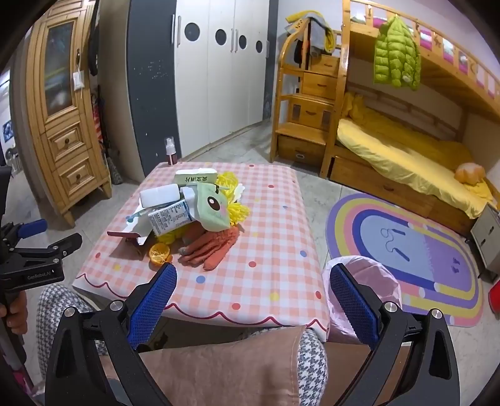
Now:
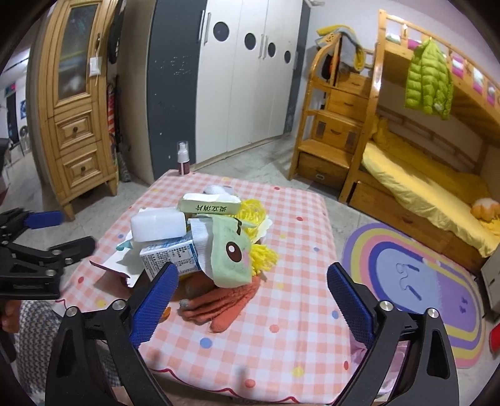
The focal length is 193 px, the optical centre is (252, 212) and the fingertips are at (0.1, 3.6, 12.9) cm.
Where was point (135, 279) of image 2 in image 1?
[144, 239]
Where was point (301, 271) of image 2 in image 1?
[272, 223]
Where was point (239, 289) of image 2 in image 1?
[222, 233]
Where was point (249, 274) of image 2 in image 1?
[228, 222]
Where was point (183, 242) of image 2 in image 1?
[178, 202]
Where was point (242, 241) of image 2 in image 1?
[220, 198]
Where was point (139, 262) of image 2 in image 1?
[147, 224]
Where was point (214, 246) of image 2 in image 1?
[199, 199]
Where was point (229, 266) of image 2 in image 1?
[210, 213]
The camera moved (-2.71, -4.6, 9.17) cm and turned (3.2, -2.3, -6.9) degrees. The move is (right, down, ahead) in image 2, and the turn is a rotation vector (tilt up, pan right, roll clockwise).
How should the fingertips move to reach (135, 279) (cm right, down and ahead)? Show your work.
Same point in image 1: (144, 239)
Lens distortion: too large to triangulate
Depth ≈ 20.9 cm
Right of the camera ≈ -15.4 cm
Down from the camera ≈ 8.8 cm
From the fingertips = (right, down, depth) - fingertips = (-15.4, 8.8, 20.9) - (0.1, 3.6, 12.9) = (-15.5, 5.2, 8.0) cm
If I closed now, would that point be between the fingertips? no
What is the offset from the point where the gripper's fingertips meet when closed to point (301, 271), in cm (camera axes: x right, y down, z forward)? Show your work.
Same point in image 1: (272, 223)
Lens distortion: too large to triangulate
Depth ≈ 29.6 cm
Right of the camera ≈ 8.0 cm
Down from the camera ≈ 9.6 cm
From the fingertips = (right, down, depth) - fingertips = (8.0, 9.6, 29.6) - (0.1, 3.6, 12.9) = (7.9, 6.0, 16.7) cm
If I closed now, would that point be between the fingertips? no
